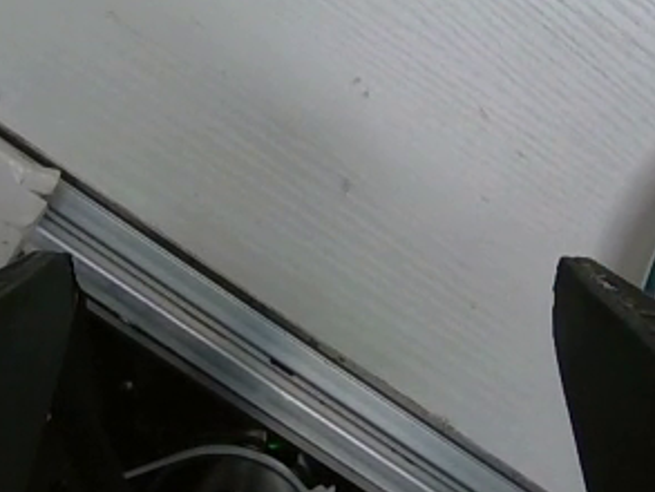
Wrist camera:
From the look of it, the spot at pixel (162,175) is 278 mm from the camera.
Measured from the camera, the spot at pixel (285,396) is 290 mm away.
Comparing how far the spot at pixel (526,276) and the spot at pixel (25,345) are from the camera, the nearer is the spot at pixel (25,345).
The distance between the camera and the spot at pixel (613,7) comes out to 270 mm.
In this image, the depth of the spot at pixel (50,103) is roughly 273 mm.
